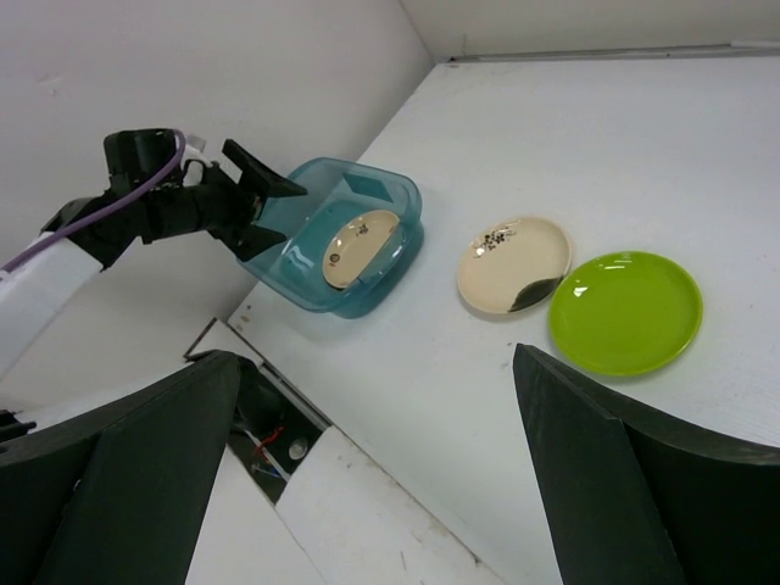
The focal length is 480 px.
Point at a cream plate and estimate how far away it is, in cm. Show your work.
Location: (510, 268)
Edges: (460, 292), (567, 238)
Apparent size = √((567 - 460)² + (292 - 238)²) = 120 px
Real size ≈ 15.0 cm
Depth = focal length × real size / apparent size = 480 × 15.0 / 120 = 60.0 cm
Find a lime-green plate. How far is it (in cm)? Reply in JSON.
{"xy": [627, 311], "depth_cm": 51.3}
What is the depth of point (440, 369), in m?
0.602
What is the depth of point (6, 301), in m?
0.431
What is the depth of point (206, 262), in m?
0.877
